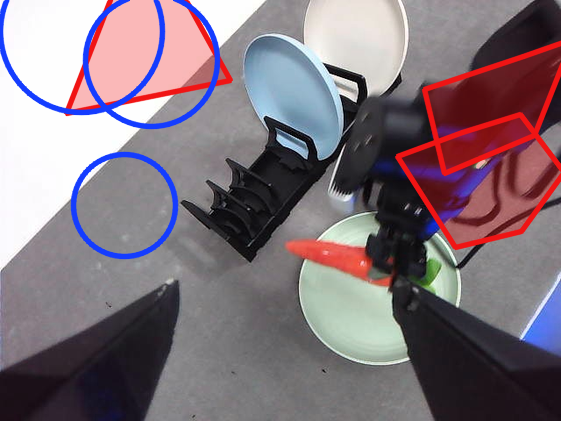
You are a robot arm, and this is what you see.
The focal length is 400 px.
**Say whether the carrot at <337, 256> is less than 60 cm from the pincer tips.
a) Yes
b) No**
a)

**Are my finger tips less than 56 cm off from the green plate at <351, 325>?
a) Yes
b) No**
a)

